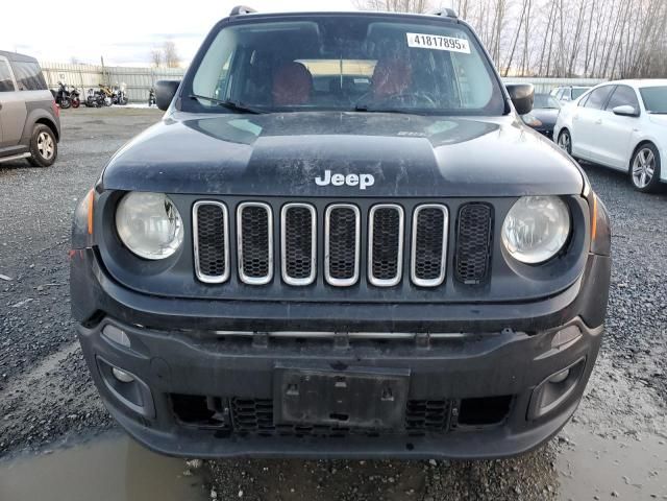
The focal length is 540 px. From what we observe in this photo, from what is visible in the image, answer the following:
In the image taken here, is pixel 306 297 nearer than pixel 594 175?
Yes

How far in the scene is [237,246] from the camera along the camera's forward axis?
168 centimetres

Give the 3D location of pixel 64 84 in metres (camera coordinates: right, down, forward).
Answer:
(-16.21, -10.00, 32.44)

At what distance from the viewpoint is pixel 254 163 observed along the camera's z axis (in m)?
1.71

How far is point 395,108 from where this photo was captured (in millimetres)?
2742

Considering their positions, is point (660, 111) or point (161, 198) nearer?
point (161, 198)

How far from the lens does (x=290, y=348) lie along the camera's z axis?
166cm

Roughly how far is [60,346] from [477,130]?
105 inches

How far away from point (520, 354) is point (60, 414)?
7.09 feet

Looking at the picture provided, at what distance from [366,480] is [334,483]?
133 mm

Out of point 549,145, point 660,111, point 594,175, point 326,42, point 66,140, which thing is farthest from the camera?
point 66,140

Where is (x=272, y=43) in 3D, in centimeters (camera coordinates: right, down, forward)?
(-35, -119, 310)

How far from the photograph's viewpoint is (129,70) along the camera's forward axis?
39.2 metres

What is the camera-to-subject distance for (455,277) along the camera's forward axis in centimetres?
172

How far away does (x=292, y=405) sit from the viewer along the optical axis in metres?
1.68

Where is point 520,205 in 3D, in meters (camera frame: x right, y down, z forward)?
(0.61, -0.15, 1.77)

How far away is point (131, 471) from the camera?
226 cm

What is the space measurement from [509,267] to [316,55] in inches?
72.9

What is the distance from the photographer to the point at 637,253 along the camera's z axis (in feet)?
16.4

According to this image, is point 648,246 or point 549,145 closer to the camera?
point 549,145

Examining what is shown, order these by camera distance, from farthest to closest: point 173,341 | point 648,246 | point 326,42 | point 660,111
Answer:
point 660,111 → point 648,246 → point 326,42 → point 173,341

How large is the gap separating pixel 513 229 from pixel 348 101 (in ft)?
4.33

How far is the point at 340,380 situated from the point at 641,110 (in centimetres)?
783
